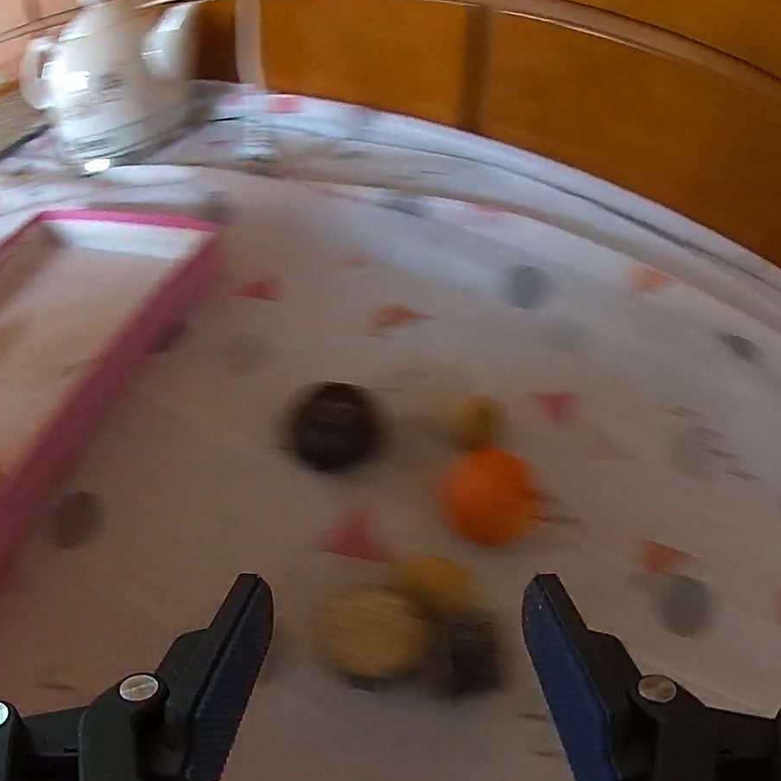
After rotating this photo by 360 degrees, is the orange at [486, 492] to the right or left of the dark round fruit at [333, 428]? right
Which direction, left or right from the camera's perspective, does the dark round fruit at [333, 428] travel if someone pushes it directly away from the orange at [486, 492]? left
After turning this image 90 degrees to the right, is the tray at [35, 347] in the bottom or top half? top
